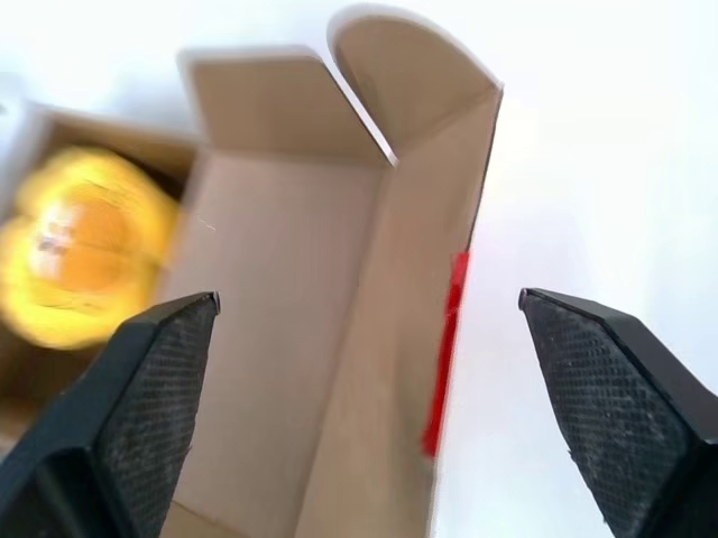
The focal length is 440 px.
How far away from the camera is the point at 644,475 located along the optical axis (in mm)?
63

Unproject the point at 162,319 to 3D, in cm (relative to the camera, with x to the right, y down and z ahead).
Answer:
(-3.2, 0.9, 7.5)

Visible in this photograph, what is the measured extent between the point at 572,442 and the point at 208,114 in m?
0.188

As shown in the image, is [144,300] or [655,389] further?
[144,300]

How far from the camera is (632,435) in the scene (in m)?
0.066

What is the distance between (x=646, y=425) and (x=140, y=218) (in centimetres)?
21.0

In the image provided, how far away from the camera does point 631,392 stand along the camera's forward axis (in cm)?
6.6

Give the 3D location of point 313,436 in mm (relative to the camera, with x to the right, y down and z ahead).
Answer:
(-16, 68, 174)

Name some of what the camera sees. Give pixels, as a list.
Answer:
- red tape (445, 349)

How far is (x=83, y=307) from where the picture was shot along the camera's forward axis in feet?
0.657

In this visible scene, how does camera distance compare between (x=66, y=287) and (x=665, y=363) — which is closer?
(x=665, y=363)

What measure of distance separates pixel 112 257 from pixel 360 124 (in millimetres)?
128

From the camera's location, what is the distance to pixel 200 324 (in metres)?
0.090

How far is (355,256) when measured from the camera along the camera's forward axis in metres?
0.197

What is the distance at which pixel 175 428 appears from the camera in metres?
0.077

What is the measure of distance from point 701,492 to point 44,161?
10.46 inches

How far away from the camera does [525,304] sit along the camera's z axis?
0.335 feet
